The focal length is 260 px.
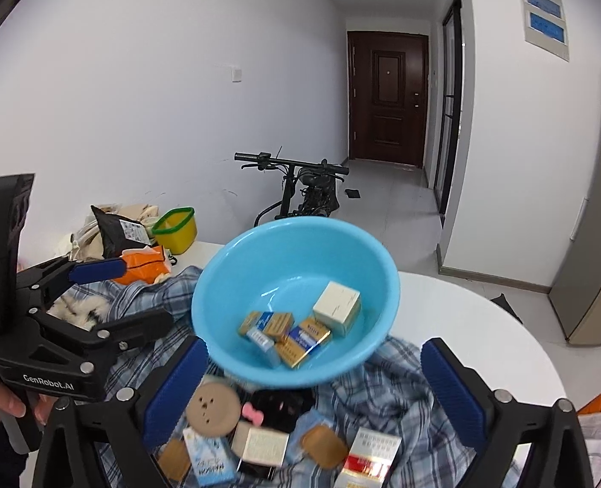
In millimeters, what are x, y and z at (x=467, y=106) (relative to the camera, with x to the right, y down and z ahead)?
(953, -833, 1148)

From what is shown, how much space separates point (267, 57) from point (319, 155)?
1423 mm

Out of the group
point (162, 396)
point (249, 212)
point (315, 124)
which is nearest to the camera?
point (162, 396)

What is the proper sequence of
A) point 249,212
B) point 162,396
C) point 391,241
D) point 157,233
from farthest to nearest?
point 391,241, point 249,212, point 157,233, point 162,396

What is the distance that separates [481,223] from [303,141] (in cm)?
163.7

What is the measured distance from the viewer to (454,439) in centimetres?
22.2

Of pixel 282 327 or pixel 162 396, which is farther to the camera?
pixel 282 327

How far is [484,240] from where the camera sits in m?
1.40

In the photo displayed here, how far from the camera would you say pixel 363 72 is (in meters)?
3.29

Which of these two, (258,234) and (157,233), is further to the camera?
(157,233)

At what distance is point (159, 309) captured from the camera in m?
0.14

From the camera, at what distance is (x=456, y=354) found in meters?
0.37

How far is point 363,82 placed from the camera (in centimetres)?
337.8

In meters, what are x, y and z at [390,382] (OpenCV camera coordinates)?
(0.130, 0.198, 0.325)

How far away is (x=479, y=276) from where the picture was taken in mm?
1526

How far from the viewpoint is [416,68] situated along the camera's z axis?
2.94 meters

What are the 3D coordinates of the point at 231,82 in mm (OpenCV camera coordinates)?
(-376, -876, 1181)

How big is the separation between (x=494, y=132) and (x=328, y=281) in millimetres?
1343

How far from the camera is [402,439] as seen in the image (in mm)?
236

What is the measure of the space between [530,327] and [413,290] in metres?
1.40

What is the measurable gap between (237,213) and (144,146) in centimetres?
75.1

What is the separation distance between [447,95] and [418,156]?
5.498 ft

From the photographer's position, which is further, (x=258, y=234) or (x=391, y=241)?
(x=391, y=241)
